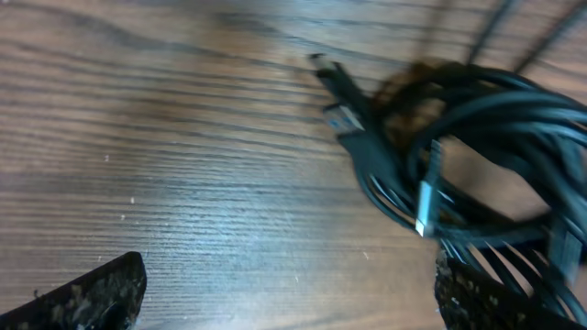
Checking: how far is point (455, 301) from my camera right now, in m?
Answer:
0.085 meters
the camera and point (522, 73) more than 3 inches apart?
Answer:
Yes
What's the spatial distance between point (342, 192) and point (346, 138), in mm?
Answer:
29 millimeters
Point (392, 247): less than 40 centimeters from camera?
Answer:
Yes
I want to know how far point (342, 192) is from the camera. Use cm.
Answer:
15.4 centimeters
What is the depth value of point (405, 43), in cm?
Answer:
13.0 centimeters
